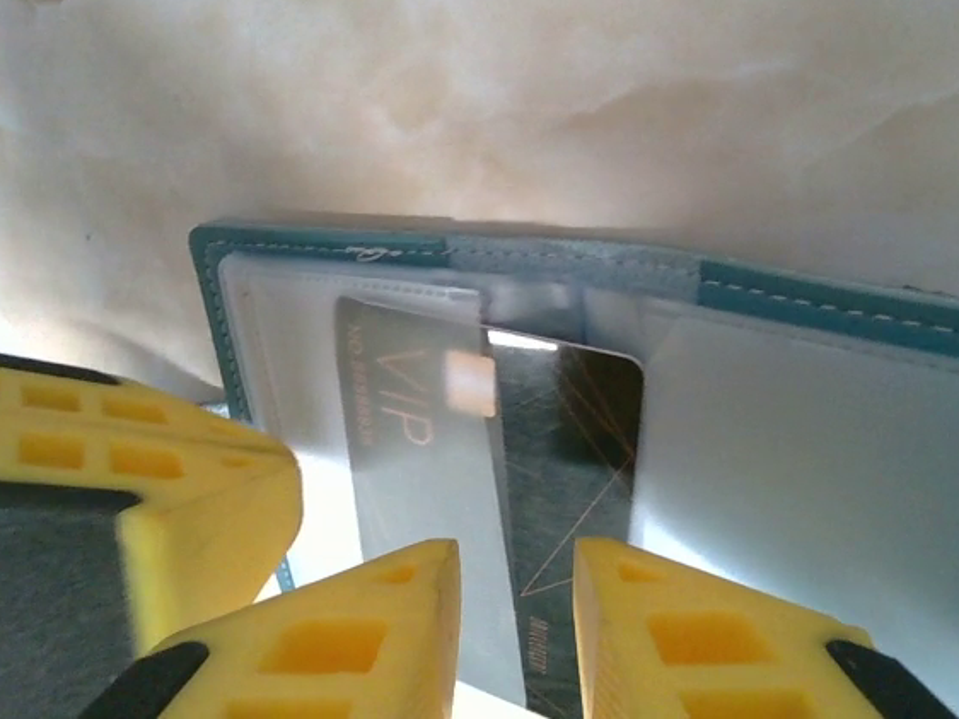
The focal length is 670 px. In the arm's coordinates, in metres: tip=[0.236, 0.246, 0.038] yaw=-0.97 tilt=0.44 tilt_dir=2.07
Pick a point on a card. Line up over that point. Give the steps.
Card: at (565, 446)
Spot straight below the gripper: (570, 487)
Error right in the picture ~ -0.001 m
Error up in the picture ~ 0.008 m
Picture right, in the arm's axes = (cos(yaw), sin(yaw)) = (cos(-0.97), sin(-0.97)) = (0.565, -0.825)
Picture up, in the arm's axes = (-sin(yaw), cos(yaw)) = (0.825, 0.565)
Move = error right * picture right + error up * picture up = -0.001 * (0.565, -0.825) + 0.008 * (0.825, 0.565) = (0.006, 0.005) m
Target = tip + move = (0.236, 0.246) + (0.006, 0.005) = (0.242, 0.251) m
Distance to move = sqrt(0.006**2 + 0.005**2) = 0.008 m
Already lined up (within 0.02 m)? 0.008 < 0.02, so yes
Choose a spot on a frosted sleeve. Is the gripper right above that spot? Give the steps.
Frosted sleeve: at (284, 344)
Spot straight below the gripper: (570, 487)
Error right in the picture ~ -0.060 m
Error up in the picture ~ 0.013 m
Picture right, in the arm's axes = (cos(yaw), sin(yaw)) = (cos(-0.97), sin(-0.97)) = (0.565, -0.825)
Picture up, in the arm's axes = (-sin(yaw), cos(yaw)) = (0.825, 0.565)
Move = error right * picture right + error up * picture up = -0.060 * (0.565, -0.825) + 0.013 * (0.825, 0.565) = (-0.023, 0.057) m
Target = tip + move = (0.236, 0.246) + (-0.023, 0.057) = (0.213, 0.303) m
Distance to move = sqrt((-0.023)**2 + 0.057**2) = 0.061 m
Lined up (within 0.02 m)? 0.061 >= 0.02, so no
